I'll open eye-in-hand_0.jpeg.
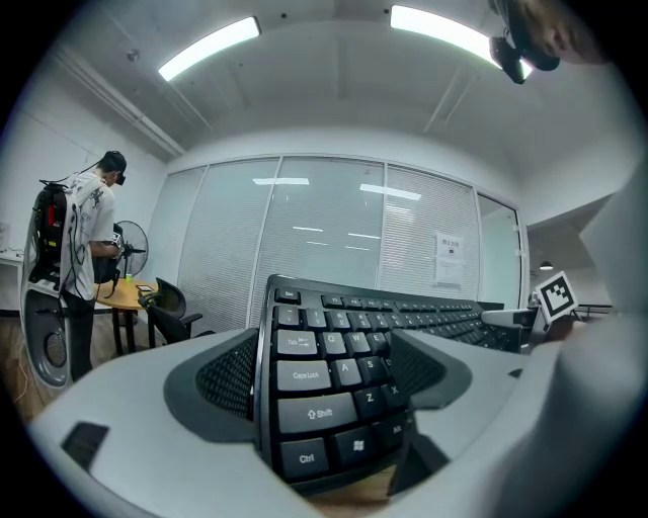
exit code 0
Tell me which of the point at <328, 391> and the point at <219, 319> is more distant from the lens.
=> The point at <219, 319>
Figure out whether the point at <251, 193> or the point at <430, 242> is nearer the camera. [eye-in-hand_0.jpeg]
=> The point at <430, 242>
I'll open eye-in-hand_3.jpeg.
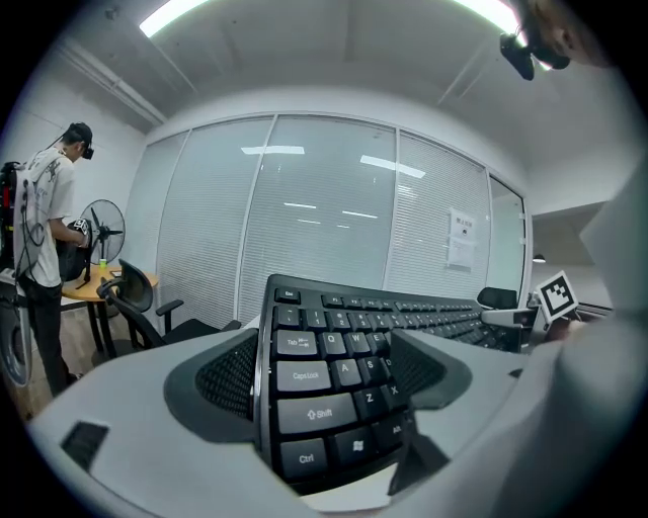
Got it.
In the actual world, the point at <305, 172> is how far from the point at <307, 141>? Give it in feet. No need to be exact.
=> 1 ft
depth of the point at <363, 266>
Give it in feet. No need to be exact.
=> 3 ft
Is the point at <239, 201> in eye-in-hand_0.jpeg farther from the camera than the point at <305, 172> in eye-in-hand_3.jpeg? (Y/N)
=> Y
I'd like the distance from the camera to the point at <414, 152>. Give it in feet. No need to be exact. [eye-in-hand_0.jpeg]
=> 4 ft
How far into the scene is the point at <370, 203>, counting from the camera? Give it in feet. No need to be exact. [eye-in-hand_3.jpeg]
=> 3 ft
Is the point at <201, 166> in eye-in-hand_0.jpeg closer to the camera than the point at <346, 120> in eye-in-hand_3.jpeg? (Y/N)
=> N
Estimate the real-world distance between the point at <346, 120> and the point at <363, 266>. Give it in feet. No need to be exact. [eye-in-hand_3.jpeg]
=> 4 ft
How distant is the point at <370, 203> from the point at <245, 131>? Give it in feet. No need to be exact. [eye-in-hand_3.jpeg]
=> 4 ft
